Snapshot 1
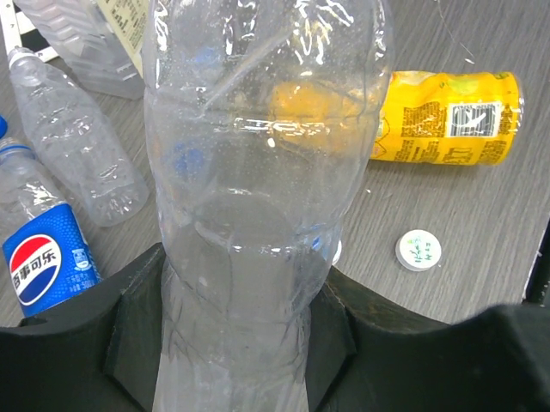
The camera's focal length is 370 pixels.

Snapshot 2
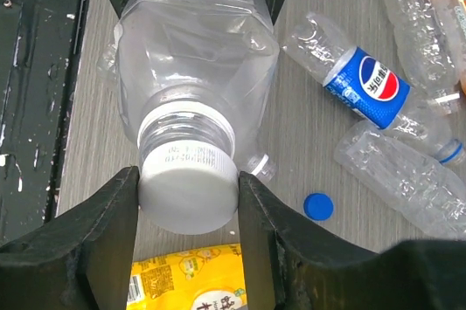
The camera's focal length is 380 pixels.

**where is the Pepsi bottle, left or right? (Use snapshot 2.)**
right

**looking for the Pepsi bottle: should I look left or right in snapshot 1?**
left

